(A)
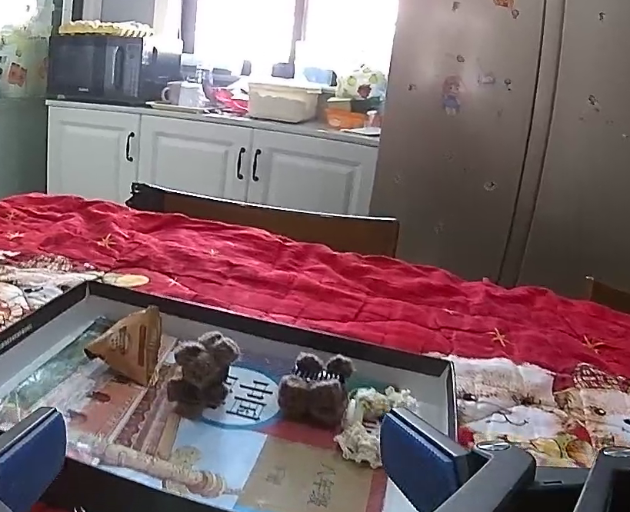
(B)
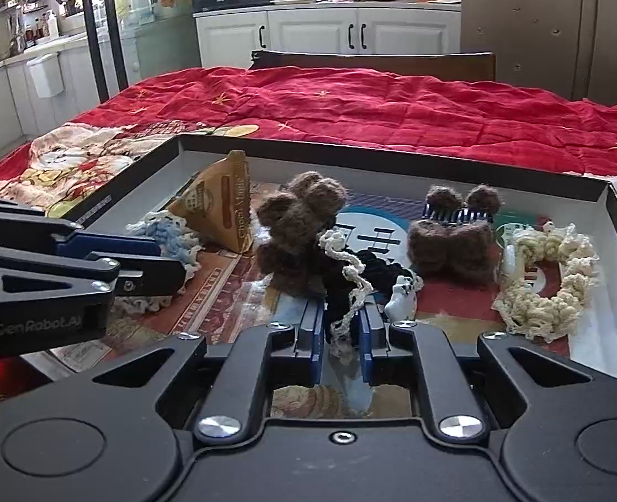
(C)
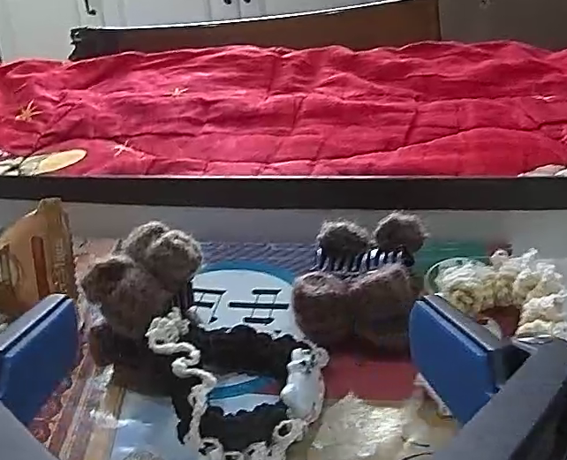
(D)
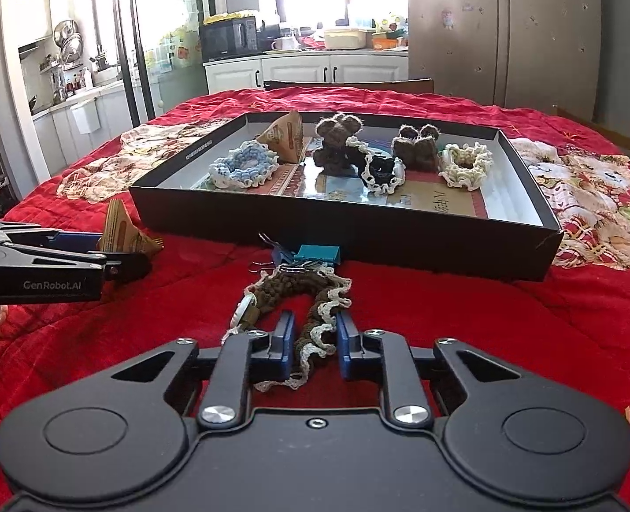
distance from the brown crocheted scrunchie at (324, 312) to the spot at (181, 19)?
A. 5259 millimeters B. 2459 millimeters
B. 2459 millimeters
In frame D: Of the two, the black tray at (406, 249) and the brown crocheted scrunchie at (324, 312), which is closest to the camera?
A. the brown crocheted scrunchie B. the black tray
A. the brown crocheted scrunchie
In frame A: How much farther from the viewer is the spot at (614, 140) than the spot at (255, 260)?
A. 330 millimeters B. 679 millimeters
B. 679 millimeters
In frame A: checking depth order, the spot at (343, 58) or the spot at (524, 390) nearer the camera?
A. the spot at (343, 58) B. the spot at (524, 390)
B. the spot at (524, 390)
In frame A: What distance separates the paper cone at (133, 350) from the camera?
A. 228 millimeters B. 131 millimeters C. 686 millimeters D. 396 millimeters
D. 396 millimeters
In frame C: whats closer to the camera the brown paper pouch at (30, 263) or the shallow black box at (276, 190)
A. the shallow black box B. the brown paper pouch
B. the brown paper pouch
